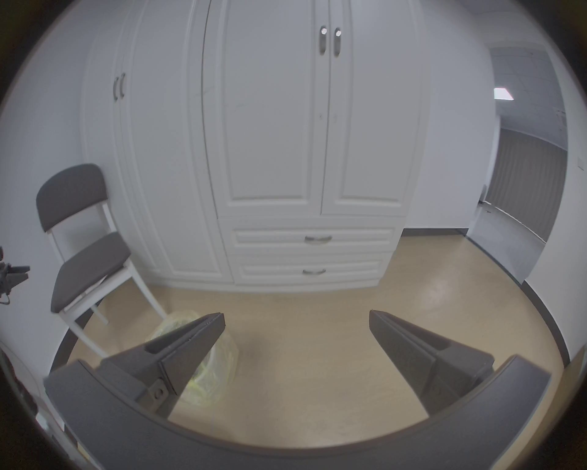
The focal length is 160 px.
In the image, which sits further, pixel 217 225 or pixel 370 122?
pixel 217 225

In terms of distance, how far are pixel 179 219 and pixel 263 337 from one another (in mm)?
617

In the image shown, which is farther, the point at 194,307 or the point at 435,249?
the point at 435,249

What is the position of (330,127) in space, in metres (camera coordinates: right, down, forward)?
(0.116, -0.339, 0.437)

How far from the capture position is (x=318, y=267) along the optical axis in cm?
73.1

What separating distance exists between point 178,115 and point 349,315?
3.535ft

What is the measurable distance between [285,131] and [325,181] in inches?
8.39

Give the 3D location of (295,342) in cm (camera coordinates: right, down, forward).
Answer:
(0.7, 45.1, 59.4)

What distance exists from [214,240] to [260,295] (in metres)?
0.379

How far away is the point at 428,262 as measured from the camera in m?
1.014

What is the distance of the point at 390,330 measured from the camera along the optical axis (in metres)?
0.069

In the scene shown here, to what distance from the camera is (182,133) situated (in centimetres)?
40.9

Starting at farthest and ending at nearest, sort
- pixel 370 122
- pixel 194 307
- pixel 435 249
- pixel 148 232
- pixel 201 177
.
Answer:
pixel 435 249
pixel 194 307
pixel 148 232
pixel 201 177
pixel 370 122

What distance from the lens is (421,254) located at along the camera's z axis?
1.108 meters

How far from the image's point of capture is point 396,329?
65 mm

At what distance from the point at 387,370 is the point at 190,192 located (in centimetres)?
103.5

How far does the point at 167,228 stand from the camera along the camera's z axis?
1.941 ft

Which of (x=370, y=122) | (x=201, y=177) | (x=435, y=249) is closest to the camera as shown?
(x=370, y=122)

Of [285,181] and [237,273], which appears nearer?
[285,181]

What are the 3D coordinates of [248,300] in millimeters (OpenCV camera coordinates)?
(-237, 338, 779)

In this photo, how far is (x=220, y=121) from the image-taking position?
0.407 m

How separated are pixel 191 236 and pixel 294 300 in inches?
23.00

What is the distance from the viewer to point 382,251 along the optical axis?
701 millimetres
